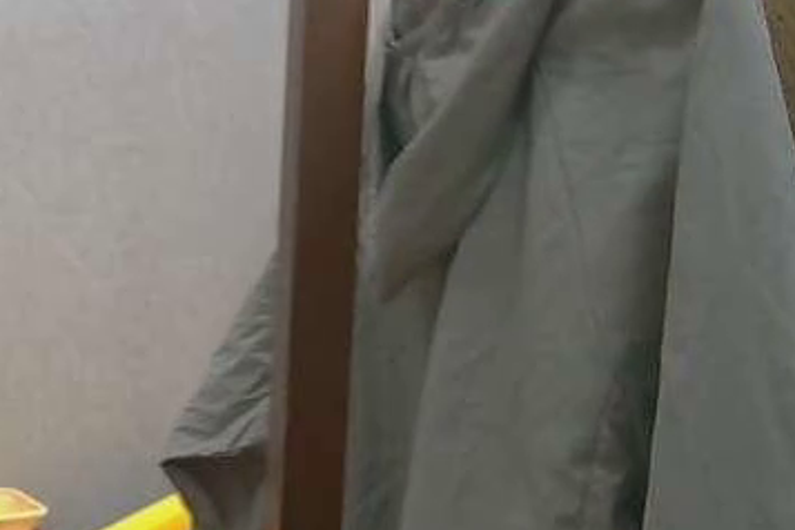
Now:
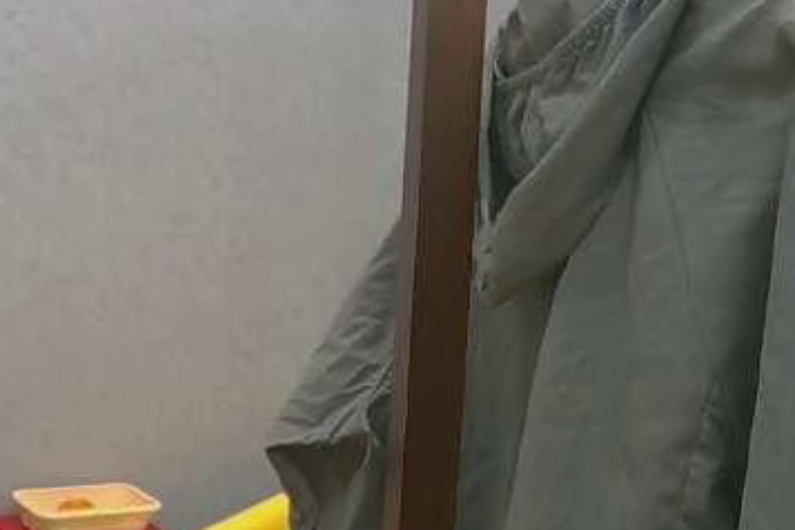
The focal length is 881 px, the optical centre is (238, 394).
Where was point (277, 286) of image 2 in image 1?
[168, 280]
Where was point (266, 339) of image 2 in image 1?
[156, 335]
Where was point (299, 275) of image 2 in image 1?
[191, 268]
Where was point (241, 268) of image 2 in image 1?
[130, 261]
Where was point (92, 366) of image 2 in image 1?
out of view
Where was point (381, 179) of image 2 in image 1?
[274, 171]
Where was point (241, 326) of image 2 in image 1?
[131, 321]
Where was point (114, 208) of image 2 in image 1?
out of view
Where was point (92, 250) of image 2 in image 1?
out of view
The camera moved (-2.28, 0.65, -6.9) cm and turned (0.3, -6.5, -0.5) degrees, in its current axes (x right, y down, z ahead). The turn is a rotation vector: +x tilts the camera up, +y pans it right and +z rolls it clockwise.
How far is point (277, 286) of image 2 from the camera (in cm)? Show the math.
Match in image 1: (168, 280)
Lens distortion: small
Corrected for the turn = (168, 280) rotated by (-0.3, 6.5, 0.5) degrees = (269, 285)
Parallax in x = 269 - 277 = -8 px, too small to triangulate
Depth ~ 227.3 cm
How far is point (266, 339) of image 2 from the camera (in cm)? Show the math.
Match in image 1: (156, 335)
Lens distortion: small
Corrected for the turn = (156, 335) rotated by (-0.3, 6.5, 0.5) degrees = (257, 340)
Parallax in x = 257 - 266 = -9 px, too small to triangulate
Depth ~ 227.0 cm
